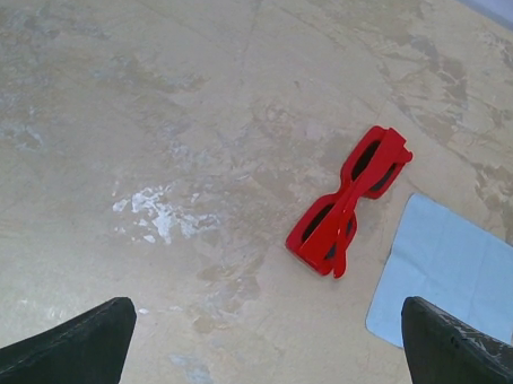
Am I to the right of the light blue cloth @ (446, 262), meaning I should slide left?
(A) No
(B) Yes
A

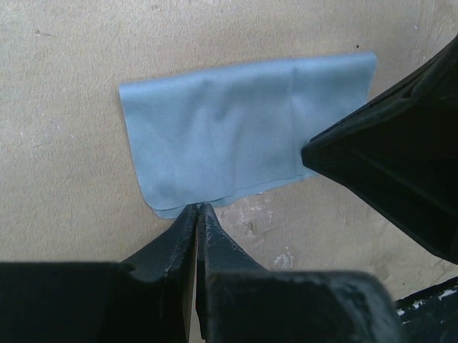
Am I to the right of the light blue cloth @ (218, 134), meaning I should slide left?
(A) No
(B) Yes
A

